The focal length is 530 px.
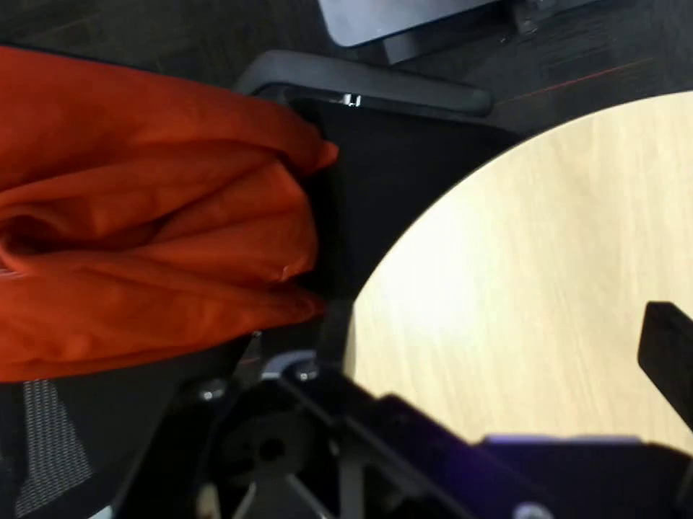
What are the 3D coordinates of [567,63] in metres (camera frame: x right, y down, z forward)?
(0.537, -0.478, 1.244)

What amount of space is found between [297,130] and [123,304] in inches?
12.98

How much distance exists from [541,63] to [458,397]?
0.964 meters

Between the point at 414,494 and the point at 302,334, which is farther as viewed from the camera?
the point at 302,334

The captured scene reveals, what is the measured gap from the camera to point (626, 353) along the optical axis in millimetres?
579

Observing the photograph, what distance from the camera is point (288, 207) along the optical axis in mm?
686

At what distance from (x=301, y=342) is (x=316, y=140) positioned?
0.337m

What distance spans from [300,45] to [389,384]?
3.260ft

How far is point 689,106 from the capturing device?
518mm

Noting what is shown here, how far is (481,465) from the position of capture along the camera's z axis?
0.077 meters

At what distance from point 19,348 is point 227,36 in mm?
1103

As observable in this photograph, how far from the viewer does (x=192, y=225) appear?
1.875ft

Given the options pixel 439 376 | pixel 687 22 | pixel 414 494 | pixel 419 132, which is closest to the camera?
pixel 414 494

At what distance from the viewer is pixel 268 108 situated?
64.1 cm

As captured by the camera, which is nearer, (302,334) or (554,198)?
(554,198)

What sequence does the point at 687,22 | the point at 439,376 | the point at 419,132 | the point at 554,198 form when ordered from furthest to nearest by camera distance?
the point at 687,22, the point at 419,132, the point at 439,376, the point at 554,198

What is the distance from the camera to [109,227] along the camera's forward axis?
1.571ft

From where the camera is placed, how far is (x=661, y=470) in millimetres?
84

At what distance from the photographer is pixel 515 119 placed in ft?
4.241

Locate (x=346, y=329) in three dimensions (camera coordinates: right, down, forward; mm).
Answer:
(0, 18, 137)

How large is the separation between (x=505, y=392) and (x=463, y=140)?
1.280ft

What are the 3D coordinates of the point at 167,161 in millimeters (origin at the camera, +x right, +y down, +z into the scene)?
(-170, -95, 528)

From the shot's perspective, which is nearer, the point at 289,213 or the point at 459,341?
the point at 459,341
